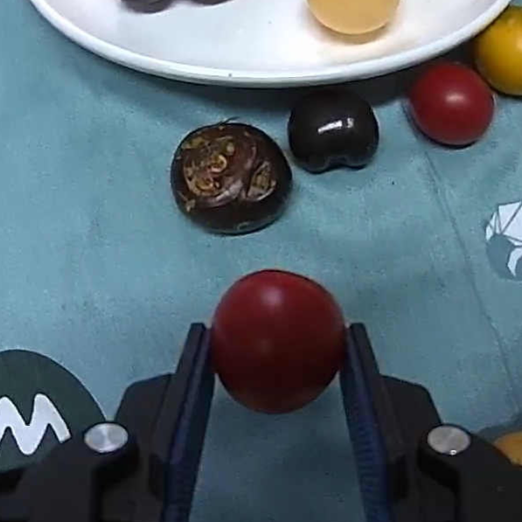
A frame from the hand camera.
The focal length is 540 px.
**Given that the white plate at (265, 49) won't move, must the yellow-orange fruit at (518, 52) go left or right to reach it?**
left

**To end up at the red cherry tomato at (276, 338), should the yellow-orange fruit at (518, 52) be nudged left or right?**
left

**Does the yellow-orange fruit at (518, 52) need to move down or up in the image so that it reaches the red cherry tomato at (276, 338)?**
down

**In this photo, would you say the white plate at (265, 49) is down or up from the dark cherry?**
up

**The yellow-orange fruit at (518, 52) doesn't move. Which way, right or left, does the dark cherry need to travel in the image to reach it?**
right

